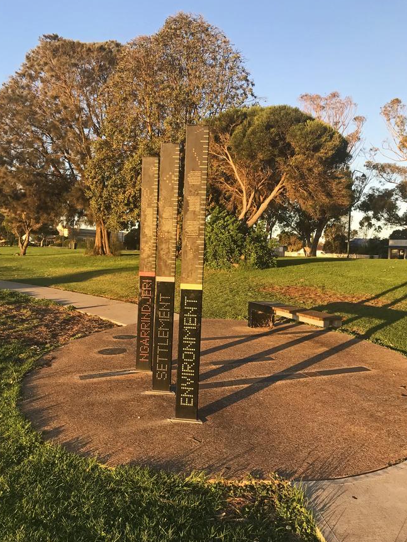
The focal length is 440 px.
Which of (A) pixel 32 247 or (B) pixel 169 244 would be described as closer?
(B) pixel 169 244

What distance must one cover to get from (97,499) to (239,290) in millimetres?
12020

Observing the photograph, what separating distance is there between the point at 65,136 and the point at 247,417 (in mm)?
35010

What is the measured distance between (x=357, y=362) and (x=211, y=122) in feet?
67.4

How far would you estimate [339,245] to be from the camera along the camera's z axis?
200 feet

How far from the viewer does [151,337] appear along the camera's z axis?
234 inches

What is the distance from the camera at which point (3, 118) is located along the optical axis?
3472cm

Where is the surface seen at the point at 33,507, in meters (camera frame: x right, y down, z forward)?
(-1.10, 1.52, 2.79)

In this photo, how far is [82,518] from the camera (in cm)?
270

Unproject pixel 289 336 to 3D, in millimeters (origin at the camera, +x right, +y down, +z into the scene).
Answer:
(1691, 1300, 8586)

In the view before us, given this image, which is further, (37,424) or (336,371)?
(336,371)

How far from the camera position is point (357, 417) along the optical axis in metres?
4.64

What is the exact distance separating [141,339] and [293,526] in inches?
140

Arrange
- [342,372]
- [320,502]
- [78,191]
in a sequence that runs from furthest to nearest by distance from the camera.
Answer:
[78,191] > [342,372] > [320,502]

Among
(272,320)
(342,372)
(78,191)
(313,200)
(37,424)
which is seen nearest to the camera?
(37,424)

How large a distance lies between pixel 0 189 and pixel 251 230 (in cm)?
2323

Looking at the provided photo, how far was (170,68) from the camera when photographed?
984 inches

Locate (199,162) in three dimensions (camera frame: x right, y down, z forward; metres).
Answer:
(-0.04, -1.02, 4.09)

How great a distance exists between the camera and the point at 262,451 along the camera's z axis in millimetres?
3758

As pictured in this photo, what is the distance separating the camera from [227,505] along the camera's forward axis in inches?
116

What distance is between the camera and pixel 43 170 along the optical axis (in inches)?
1397

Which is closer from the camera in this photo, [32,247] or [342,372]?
[342,372]

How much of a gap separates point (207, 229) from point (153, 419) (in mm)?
17094
